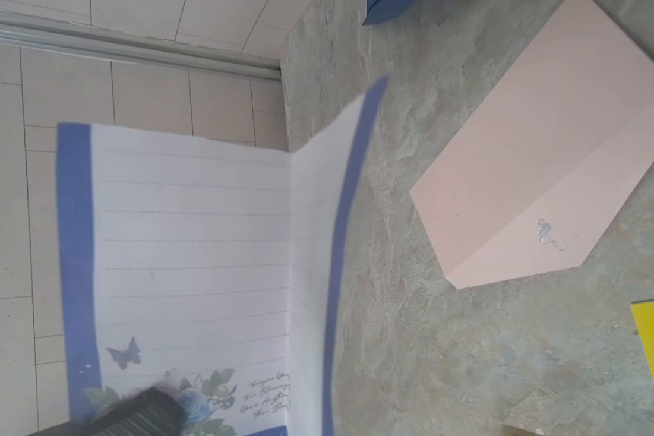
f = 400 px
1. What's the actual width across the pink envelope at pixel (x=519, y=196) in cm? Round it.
15 cm
